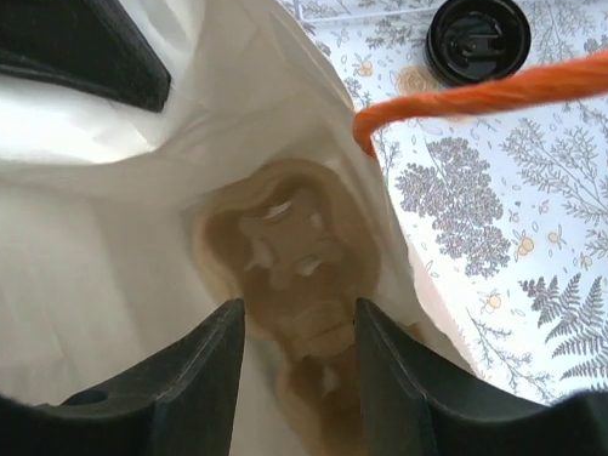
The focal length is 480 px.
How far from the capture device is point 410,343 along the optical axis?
0.338ft

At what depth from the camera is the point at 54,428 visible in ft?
0.14

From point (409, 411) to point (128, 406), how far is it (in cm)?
4.2

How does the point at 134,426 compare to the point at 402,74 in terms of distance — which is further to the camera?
the point at 402,74

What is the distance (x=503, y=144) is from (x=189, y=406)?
424 mm

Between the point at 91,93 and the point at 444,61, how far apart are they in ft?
1.20

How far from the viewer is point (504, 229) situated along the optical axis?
41.2cm

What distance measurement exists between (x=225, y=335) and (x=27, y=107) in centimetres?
9.1

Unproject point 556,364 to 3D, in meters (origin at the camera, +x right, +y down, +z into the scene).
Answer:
(0.204, 0.110, 0.378)

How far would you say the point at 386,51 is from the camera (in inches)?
18.39

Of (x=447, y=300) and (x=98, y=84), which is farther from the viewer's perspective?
(x=447, y=300)

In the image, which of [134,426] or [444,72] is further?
[444,72]

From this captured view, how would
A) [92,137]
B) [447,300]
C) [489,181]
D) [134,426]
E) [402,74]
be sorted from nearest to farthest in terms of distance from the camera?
[134,426] < [92,137] < [447,300] < [489,181] < [402,74]

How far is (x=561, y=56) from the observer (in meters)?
0.47

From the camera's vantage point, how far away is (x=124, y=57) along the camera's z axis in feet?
0.42

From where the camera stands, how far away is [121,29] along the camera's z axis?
125 mm

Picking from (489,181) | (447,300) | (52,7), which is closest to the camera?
(52,7)

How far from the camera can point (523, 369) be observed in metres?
0.38

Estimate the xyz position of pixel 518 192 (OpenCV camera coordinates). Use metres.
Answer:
(0.190, -0.032, 0.423)

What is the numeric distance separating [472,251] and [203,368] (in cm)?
35.6

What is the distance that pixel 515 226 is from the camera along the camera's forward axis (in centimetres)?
41.4

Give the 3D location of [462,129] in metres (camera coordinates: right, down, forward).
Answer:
(0.146, -0.090, 0.441)
